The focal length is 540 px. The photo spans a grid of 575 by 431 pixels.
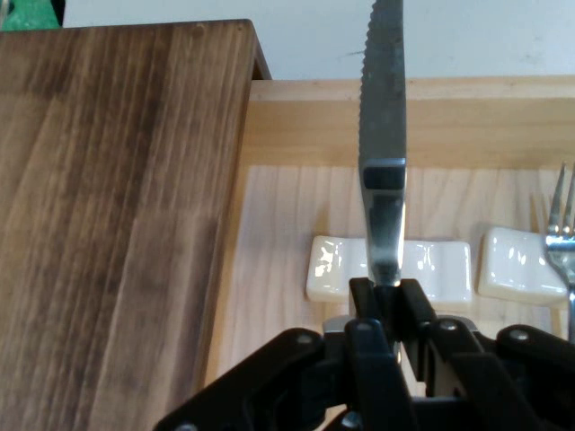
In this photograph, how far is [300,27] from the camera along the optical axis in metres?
0.50

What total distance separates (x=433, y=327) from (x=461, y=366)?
2.8 cm

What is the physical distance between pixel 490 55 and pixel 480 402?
1.343 ft

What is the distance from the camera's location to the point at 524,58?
0.44 meters

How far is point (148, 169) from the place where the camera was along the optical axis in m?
0.31

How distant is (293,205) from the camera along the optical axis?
408 mm

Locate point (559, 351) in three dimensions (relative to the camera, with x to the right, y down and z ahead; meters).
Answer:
(0.064, 0.032, 0.129)

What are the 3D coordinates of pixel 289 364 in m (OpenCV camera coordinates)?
(0.000, 0.034, 0.123)

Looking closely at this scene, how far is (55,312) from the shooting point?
11.36 inches

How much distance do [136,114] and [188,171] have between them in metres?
0.05

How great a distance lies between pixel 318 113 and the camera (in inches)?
13.70

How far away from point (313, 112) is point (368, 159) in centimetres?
19.5

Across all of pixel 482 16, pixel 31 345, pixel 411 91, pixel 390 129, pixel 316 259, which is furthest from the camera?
pixel 482 16

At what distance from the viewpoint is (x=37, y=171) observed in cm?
32.5

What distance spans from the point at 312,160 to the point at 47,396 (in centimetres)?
23.3

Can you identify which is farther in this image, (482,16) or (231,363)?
(482,16)

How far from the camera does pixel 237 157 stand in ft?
1.03

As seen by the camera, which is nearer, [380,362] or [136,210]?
[380,362]

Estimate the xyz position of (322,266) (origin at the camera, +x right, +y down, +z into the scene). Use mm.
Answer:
(23, 35, 367)

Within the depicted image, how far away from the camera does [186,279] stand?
28.2cm

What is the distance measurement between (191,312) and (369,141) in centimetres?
15.4

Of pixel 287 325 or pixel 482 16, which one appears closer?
pixel 287 325

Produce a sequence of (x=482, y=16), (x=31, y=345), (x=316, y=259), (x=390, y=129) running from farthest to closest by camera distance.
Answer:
(x=482, y=16), (x=316, y=259), (x=31, y=345), (x=390, y=129)
